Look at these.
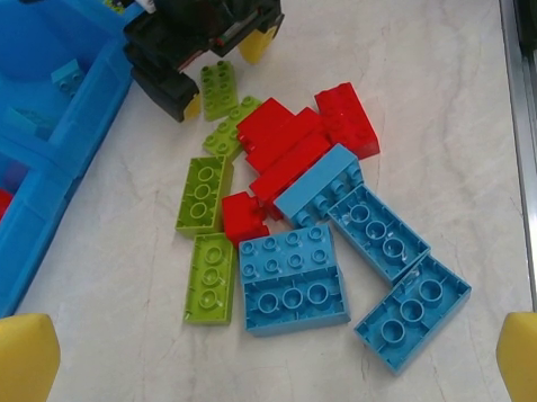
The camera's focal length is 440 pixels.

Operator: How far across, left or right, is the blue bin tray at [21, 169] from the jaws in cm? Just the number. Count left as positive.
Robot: +20.8
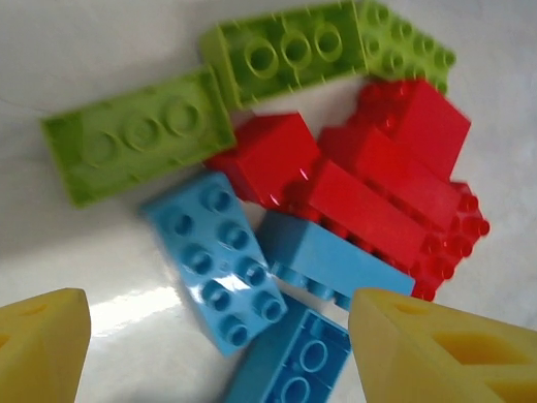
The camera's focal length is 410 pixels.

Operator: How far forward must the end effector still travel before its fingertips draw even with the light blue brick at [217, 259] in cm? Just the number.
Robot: 4.8
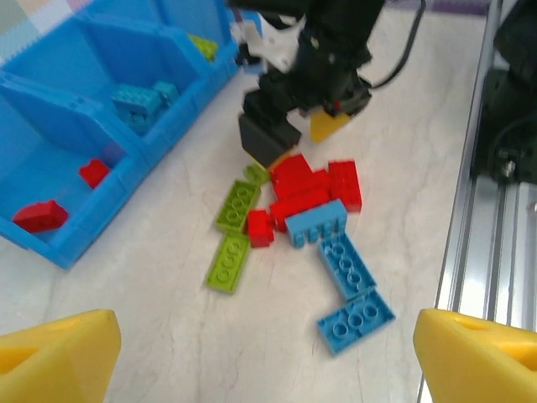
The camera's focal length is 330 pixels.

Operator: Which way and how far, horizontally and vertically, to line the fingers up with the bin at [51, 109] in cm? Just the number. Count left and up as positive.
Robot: (+25.6, +0.1)
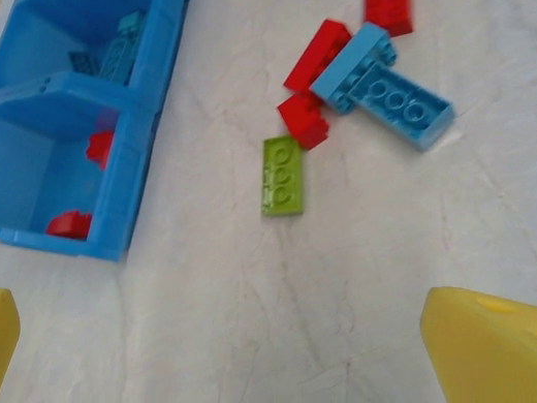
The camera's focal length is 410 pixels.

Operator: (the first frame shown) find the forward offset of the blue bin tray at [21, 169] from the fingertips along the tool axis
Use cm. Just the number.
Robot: 25.8
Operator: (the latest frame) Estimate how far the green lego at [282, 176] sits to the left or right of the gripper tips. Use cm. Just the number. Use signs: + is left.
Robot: -5.2
